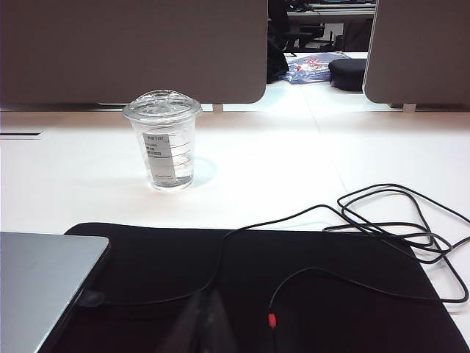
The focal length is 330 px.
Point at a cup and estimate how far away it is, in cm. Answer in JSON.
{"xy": [162, 115], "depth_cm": 39.8}
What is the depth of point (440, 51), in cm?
65.3
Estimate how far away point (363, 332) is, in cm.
25.6
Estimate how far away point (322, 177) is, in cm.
48.0
